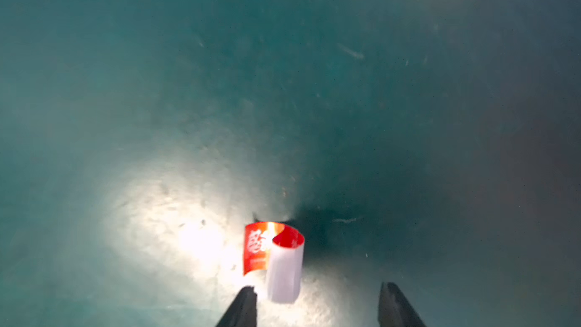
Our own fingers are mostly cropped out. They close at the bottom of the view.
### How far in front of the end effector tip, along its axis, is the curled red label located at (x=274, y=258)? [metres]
0.020 m

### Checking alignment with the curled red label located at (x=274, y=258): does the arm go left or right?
left

